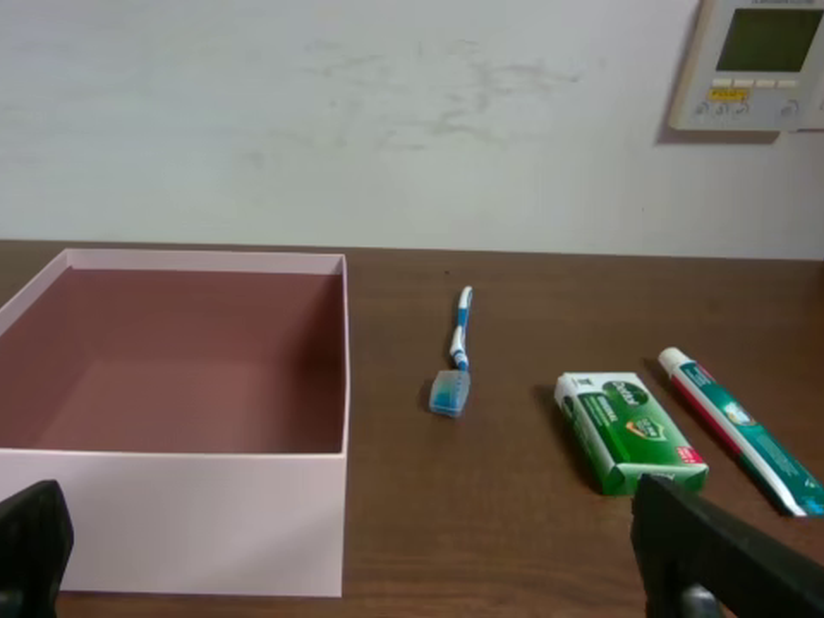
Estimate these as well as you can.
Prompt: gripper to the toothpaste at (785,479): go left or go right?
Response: Right

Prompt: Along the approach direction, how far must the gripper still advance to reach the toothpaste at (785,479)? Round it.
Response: 18 centimetres

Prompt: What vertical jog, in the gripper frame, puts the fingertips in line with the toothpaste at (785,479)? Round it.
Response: 15 centimetres down

